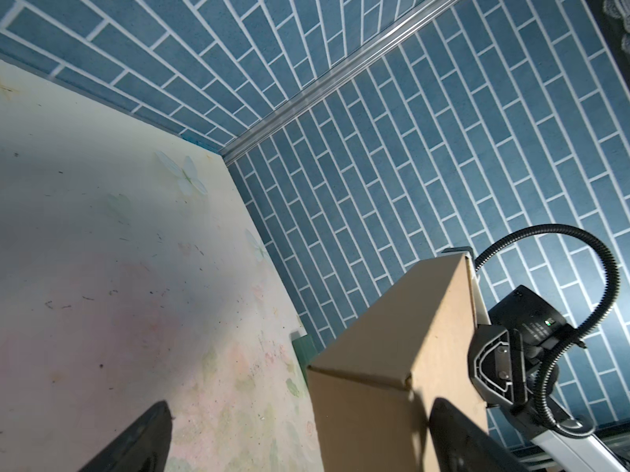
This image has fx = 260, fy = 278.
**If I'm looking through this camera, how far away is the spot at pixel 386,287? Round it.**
Around 72 centimeters.

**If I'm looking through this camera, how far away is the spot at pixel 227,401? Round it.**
Around 33 centimeters.

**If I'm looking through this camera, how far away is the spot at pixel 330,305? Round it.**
Around 76 centimeters.

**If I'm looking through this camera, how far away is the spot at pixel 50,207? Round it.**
Around 24 centimeters.

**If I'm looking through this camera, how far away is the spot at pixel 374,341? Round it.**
Around 11 centimeters.

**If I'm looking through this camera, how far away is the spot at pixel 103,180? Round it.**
Around 32 centimeters.

